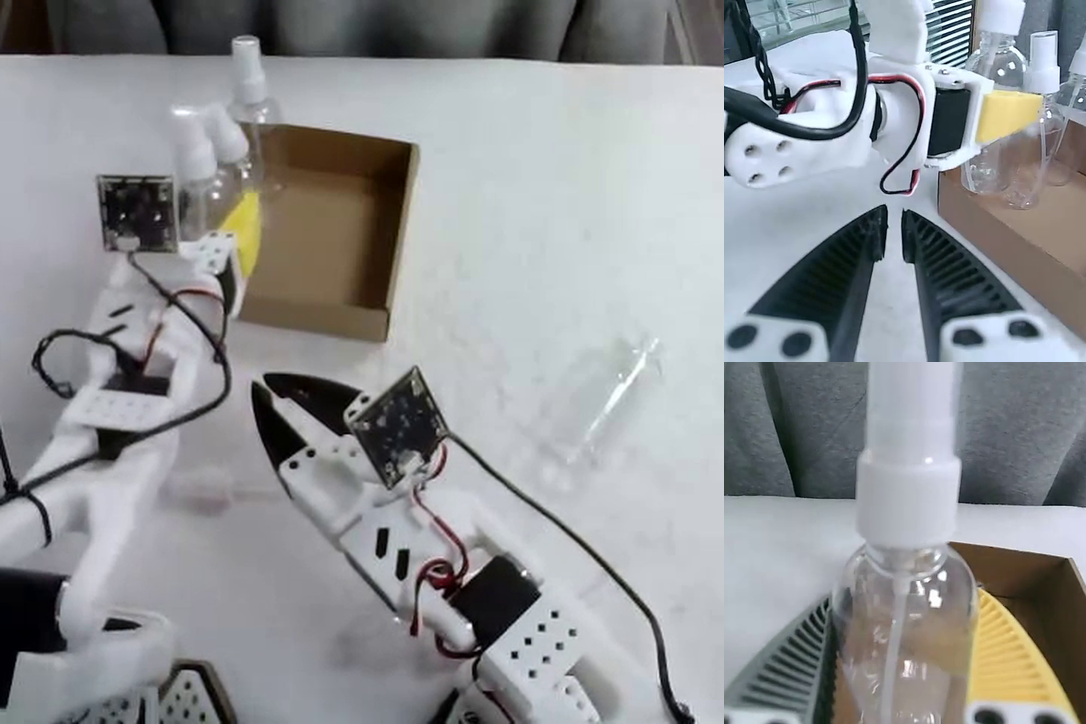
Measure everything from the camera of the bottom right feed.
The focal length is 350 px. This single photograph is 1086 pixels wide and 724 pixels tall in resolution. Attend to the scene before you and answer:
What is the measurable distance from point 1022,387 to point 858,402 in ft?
0.459

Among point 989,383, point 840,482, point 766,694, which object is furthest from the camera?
point 840,482

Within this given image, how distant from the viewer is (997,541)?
0.375 m

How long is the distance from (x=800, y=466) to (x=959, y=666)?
0.307m

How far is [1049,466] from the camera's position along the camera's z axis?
380mm

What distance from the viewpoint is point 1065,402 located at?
0.323m

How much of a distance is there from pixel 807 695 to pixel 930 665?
0.033 m

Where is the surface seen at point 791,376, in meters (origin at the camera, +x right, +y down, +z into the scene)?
(-0.096, -0.142, 0.297)

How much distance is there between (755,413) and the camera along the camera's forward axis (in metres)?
0.314

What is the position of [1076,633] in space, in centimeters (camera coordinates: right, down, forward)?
(11.2, 5.9, 23.5)

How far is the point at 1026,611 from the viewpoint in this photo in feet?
0.915

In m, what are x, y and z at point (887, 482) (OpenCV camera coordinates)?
(-0.004, -0.015, 0.088)

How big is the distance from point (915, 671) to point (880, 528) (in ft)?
0.130

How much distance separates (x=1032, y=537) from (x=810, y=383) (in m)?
0.272

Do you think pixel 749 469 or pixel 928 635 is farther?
pixel 749 469

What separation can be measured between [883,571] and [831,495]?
0.306 metres

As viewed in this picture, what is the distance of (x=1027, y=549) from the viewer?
0.373m

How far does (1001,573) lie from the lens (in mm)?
267

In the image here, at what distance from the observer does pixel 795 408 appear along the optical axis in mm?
311

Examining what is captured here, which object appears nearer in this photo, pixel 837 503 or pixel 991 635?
pixel 991 635

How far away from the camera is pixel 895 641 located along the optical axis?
9.4cm

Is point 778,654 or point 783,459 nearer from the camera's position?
point 778,654

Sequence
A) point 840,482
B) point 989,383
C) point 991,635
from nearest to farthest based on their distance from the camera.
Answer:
point 991,635, point 989,383, point 840,482
